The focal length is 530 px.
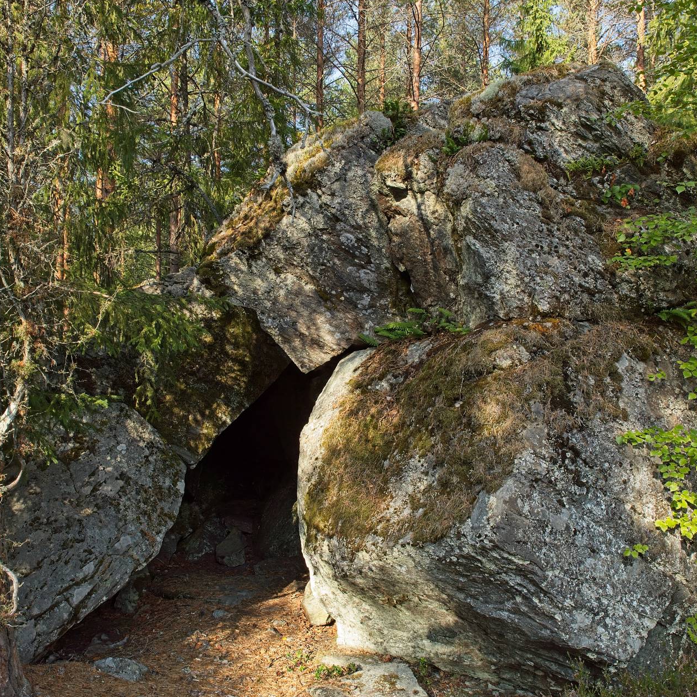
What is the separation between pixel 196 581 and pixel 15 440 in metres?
4.41

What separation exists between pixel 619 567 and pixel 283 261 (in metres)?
5.63

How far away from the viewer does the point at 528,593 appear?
463 cm

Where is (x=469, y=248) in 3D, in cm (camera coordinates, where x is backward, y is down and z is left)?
(-656, -123, -149)

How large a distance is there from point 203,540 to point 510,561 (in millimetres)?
6536

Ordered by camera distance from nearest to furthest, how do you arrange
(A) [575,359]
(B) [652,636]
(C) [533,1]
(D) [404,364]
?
(B) [652,636]
(A) [575,359]
(D) [404,364]
(C) [533,1]

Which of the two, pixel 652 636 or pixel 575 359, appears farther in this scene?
pixel 575 359

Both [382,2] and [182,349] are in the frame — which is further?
[382,2]

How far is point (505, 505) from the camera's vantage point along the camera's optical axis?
4756 millimetres

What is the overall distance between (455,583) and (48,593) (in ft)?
15.2

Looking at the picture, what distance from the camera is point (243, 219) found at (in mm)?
8354

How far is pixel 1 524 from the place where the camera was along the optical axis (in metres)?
5.79

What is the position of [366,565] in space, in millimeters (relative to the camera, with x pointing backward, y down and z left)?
(-5412, 2207, -182)

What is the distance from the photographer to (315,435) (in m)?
6.83

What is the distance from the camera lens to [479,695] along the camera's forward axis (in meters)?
5.12

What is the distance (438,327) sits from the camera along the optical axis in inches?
280

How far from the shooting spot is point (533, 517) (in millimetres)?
4729

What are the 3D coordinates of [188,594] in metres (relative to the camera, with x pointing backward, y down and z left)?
(-7.87, 3.65, 2.37)

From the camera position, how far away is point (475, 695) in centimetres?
513

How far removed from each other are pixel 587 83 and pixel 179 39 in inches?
255

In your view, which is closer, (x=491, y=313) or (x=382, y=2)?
(x=491, y=313)

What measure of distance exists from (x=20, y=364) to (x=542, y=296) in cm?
548

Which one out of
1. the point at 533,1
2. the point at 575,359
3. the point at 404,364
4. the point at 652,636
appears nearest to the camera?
the point at 652,636
